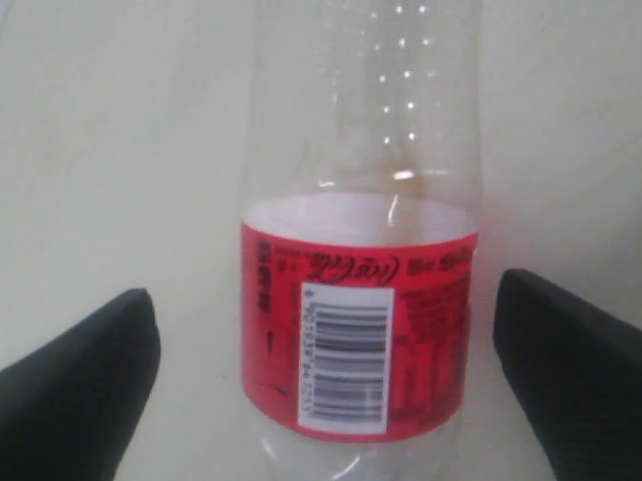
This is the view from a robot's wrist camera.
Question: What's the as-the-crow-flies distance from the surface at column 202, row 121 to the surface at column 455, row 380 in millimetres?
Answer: 146 millimetres

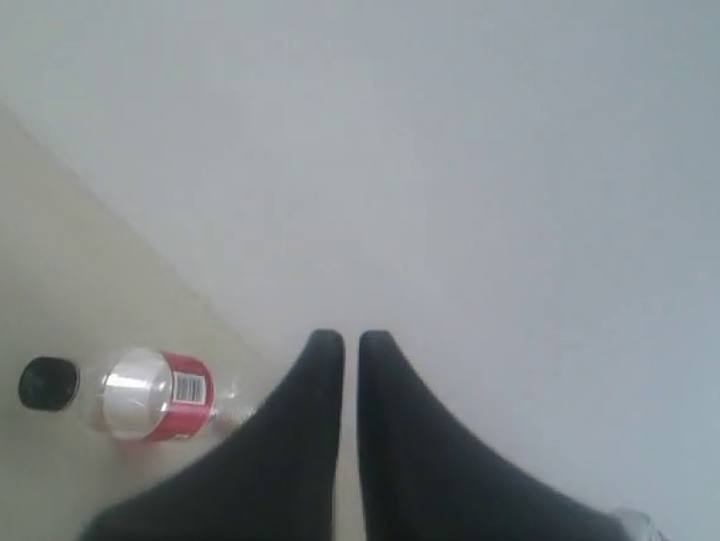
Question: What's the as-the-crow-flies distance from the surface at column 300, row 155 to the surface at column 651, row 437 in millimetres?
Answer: 521 millimetres

